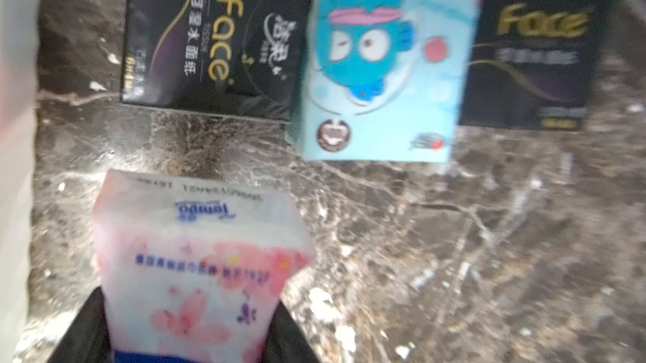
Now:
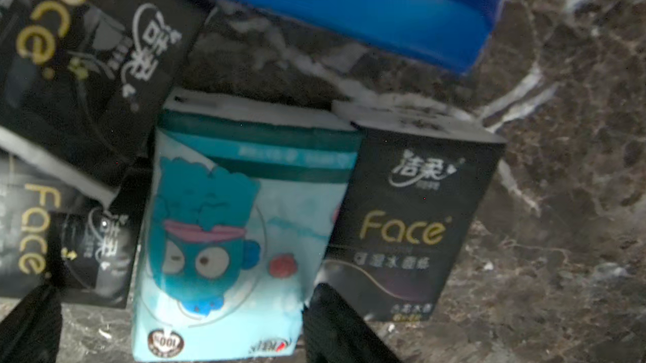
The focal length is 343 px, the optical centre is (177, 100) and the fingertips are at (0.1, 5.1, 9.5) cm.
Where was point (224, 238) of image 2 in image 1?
[384, 20]
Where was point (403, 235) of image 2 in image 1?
[543, 27]
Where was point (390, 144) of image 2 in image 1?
out of view
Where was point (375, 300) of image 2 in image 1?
[523, 99]
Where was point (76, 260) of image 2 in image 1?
[253, 66]
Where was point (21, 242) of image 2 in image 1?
[211, 49]
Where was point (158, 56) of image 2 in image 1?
out of view
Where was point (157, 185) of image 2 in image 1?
out of view
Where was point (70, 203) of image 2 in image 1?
[250, 11]
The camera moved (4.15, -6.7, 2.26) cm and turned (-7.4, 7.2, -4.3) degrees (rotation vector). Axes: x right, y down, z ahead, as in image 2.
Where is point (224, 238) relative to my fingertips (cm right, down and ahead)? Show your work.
Same point in image 1: (384, 20)
Lens distortion: small
Corrected for the turn = (384, 20) rotated by (7.4, -7.2, 4.3) degrees = (342, -7)
Parallax in y = -7 − 238 = -245 px
Pixels from centre = -7 − 100 = -107 px
Depth = (focal length × move down − pixels from centre × move ahead) ÷ parallax = (343 × (-6.7) − (-107) × 2.26) ÷ (-245) = (-2298.1 − (-241.82)) ÷ (-245) = -2056.28 ÷ (-245) = 8.4 cm
Right of the camera ≈ 1.2 cm
Down from the camera ≈ 3.2 cm
From the fingertips = (right, down, depth) − fingertips = (1.2, 3.2, 8.4) − (0.1, 5.1, 9.5) = (1.1, -1.9, -1.1) cm
Is that point where the fingertips would close? no
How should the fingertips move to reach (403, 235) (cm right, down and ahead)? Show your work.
Same point in image 1: (543, 27)
Lens distortion: small
Corrected for the turn = (543, 27) rotated by (7.4, -7.2, 4.3) degrees = (475, 15)
Parallax in y = 15 − 235 = -220 px
Pixels from centre = 15 − 100 = -85 px
Depth = (focal length × move down − pixels from centre × move ahead) ÷ parallax = (343 × (-6.7) − (-85) × 2.26) ÷ (-220) = (-2298.1 − (-192.1)) ÷ (-220) = -2106 ÷ (-220) = 9.6 cm
Right of the camera ≈ 6.3 cm
Down from the camera ≈ 3.5 cm
From the fingertips = (right, down, depth) − fingertips = (6.3, 3.5, 9.6) − (0.1, 5.1, 9.5) = (6.2, -1.6, 0.1) cm
Is that point where the fingertips would close? no
